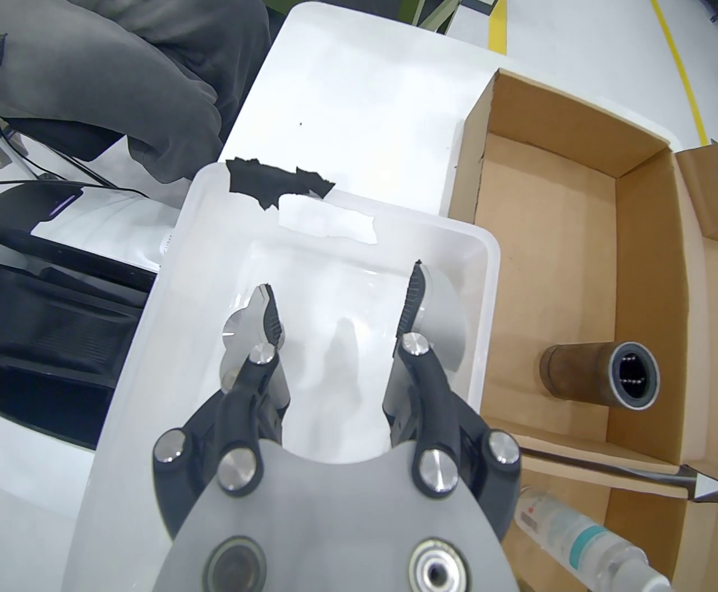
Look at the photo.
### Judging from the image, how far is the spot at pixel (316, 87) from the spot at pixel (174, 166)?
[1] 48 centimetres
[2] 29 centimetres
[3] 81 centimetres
2

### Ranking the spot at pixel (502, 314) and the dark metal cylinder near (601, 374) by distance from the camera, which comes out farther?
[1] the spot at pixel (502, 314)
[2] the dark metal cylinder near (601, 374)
1

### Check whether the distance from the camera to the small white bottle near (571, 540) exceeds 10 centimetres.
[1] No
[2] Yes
2

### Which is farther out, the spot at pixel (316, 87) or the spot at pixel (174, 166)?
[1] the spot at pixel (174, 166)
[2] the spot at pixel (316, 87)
1

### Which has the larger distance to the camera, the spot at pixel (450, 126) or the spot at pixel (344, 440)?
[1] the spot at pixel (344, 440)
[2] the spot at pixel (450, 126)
2

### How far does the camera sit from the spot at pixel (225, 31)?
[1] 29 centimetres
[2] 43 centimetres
2

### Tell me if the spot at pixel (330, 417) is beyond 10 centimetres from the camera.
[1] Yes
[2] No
1

